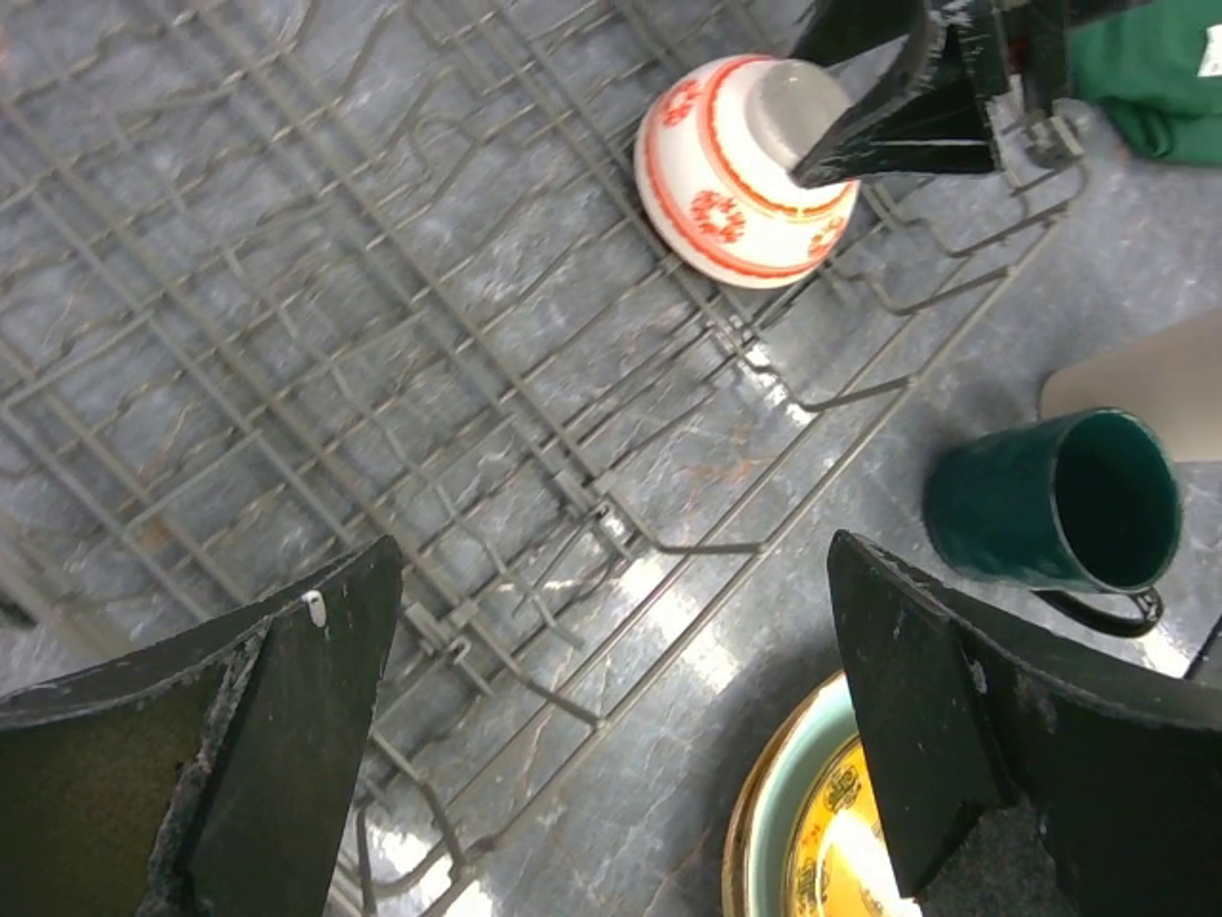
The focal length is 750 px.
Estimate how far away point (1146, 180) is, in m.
0.526
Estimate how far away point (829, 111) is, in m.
0.322
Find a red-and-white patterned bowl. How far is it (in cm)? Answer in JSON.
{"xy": [722, 201], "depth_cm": 32.4}
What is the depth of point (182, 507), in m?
0.286
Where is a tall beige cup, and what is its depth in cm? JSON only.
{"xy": [1165, 377], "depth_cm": 37.9}
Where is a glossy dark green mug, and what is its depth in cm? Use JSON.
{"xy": [1007, 520], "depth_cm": 36.2}
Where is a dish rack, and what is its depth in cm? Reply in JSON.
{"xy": [340, 287], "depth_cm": 31.9}
